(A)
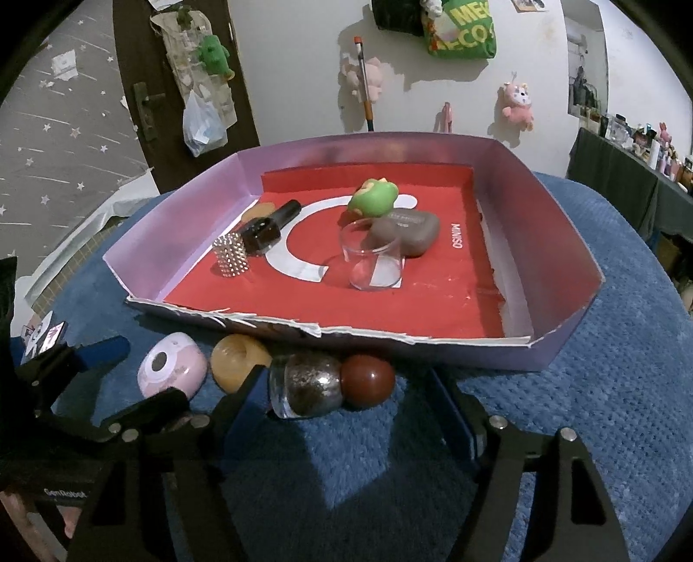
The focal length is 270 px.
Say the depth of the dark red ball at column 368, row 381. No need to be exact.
11 centimetres.
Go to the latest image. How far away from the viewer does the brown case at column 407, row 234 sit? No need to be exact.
18 centimetres.
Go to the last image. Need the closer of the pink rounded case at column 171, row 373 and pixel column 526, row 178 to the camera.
The pink rounded case at column 171, row 373.
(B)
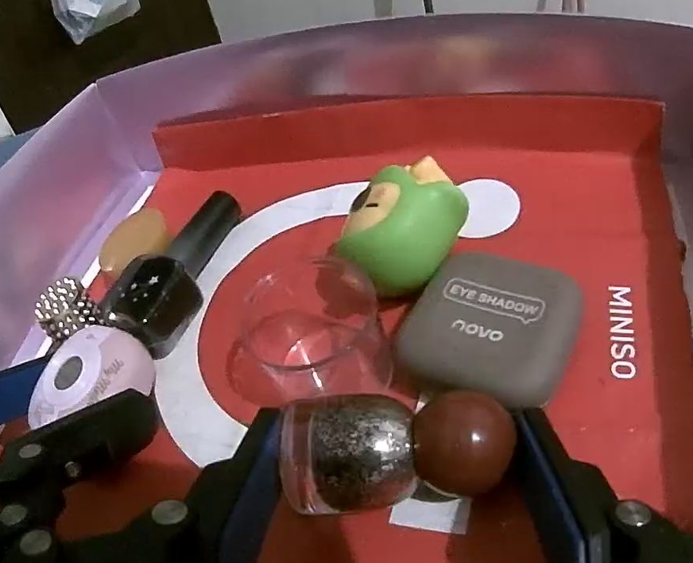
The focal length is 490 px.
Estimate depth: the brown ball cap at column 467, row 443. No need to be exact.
10 centimetres.
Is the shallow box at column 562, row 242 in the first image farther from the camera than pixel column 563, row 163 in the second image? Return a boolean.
False
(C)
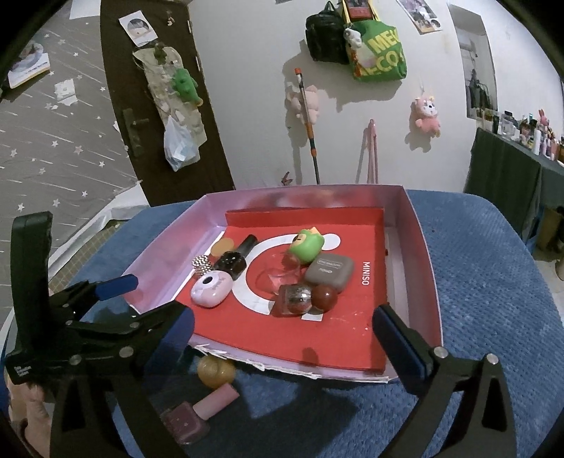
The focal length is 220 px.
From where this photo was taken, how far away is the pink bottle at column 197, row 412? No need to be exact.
13 centimetres.
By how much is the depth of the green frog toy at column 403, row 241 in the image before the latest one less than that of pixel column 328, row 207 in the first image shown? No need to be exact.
12 centimetres.
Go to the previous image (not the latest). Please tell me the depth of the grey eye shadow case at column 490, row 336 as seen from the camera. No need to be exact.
12 centimetres.
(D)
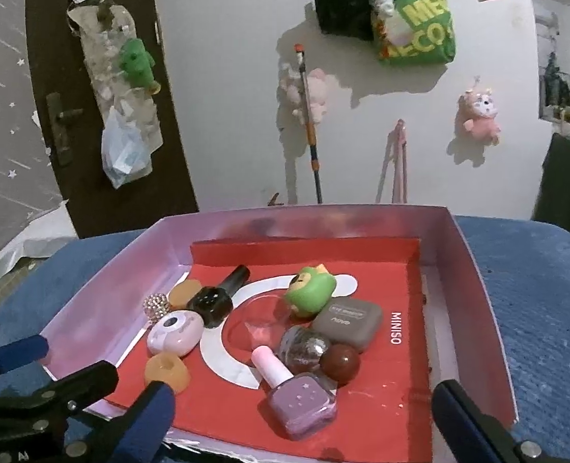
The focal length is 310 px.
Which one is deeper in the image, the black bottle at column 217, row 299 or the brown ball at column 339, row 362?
The black bottle.
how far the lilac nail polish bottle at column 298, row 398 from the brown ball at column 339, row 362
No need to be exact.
4 centimetres.
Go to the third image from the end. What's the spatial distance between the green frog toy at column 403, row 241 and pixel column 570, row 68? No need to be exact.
10 centimetres.
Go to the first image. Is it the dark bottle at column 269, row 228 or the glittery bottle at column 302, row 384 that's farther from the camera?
The dark bottle.
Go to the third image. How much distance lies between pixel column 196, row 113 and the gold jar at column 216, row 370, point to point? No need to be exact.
141 centimetres.
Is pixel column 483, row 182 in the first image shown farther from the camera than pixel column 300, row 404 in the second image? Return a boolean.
True
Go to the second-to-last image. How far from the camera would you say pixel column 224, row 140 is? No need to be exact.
145 centimetres.
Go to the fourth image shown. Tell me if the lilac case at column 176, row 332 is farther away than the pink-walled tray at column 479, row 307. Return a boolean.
True
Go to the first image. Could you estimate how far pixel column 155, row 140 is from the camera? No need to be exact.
66 centimetres.
